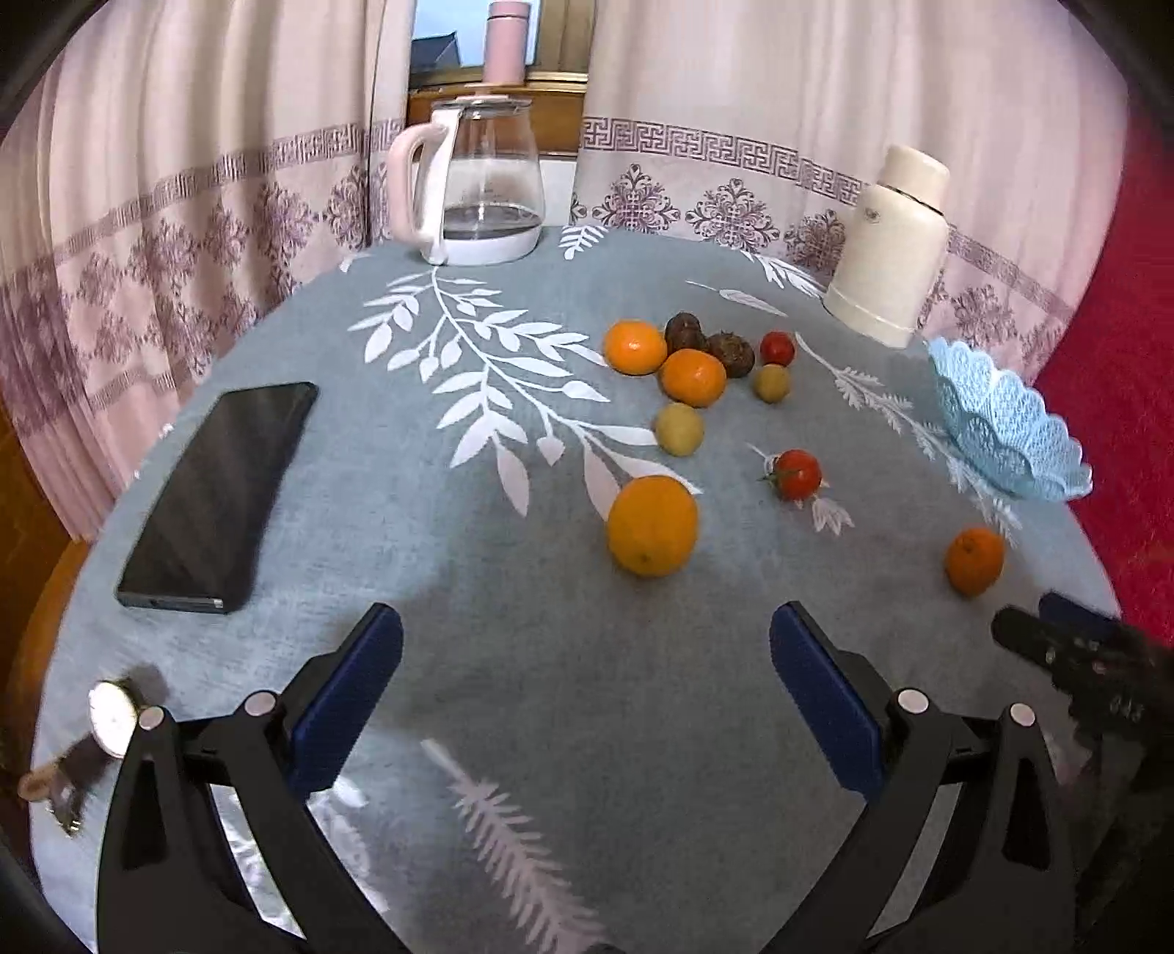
<question>What would you say the width of the larger orange is? Reply in plain English.</question>
<answer>3.7 centimetres wide.</answer>
<question>Compute the norm of the vector from the cream thermos near [891, 249] to the larger orange near [652, 525]. Reply in plain English.</question>
<answer>I get 46.3 centimetres.</answer>
<question>Which is more close to camera, the cream thermos or the black phone? Reply in plain English.</question>
<answer>The black phone is nearer.</answer>
